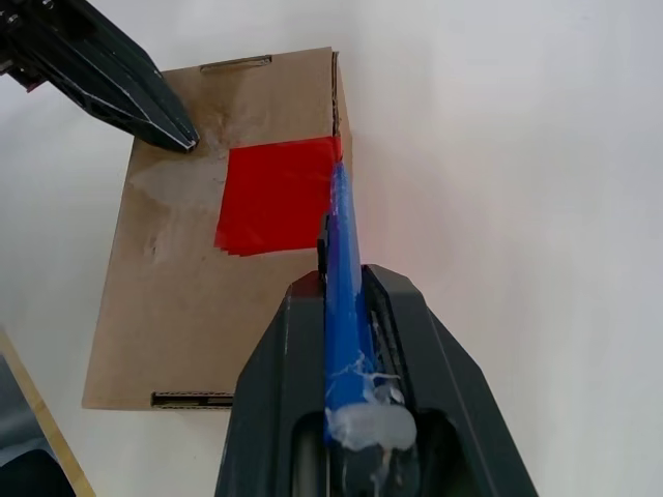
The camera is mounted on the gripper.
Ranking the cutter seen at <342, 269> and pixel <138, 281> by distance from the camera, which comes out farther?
pixel <138, 281>
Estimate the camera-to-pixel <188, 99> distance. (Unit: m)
0.175
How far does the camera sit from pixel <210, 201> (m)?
0.153
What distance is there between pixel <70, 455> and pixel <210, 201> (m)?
0.138
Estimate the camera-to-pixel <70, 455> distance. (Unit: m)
0.184
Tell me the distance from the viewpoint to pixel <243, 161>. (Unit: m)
0.157
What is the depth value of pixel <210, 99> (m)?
0.173
